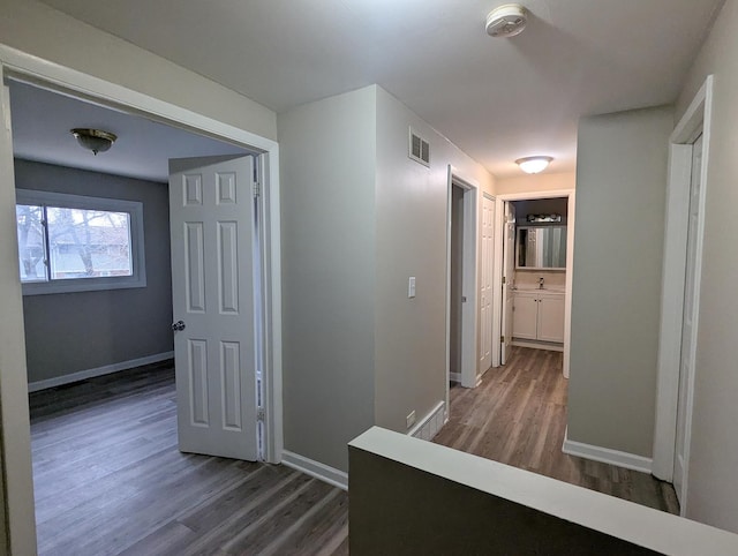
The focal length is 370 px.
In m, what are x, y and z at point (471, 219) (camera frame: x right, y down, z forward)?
(1.05, -0.60, 3.81)

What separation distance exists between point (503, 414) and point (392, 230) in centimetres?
214

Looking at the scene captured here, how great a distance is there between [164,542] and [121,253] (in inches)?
147

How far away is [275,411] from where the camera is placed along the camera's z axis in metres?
2.49

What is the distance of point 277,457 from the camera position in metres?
2.52

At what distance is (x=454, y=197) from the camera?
13.3ft

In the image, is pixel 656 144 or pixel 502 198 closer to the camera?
pixel 656 144

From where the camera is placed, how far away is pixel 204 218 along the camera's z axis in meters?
2.49

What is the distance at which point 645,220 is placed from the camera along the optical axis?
2363 millimetres

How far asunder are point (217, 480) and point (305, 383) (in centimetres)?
81

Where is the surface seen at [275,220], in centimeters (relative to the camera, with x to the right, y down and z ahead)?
(-61, -37, 240)

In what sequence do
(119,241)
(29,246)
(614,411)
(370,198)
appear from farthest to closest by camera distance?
(119,241) → (29,246) → (614,411) → (370,198)

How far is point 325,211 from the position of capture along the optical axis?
7.35 feet

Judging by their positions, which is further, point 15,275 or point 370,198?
point 370,198

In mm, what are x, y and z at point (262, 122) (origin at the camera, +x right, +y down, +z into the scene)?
(-673, -979, 2332)

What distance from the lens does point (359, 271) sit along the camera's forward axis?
2137 millimetres

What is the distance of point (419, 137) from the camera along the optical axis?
2537 millimetres

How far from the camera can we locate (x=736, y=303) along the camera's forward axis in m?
1.20

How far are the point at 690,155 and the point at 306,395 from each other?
270cm

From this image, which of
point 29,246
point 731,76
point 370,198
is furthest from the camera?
point 29,246

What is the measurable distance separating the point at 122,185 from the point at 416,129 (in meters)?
3.87

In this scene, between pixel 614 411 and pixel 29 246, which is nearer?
pixel 614 411

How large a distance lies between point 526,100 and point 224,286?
88.5 inches
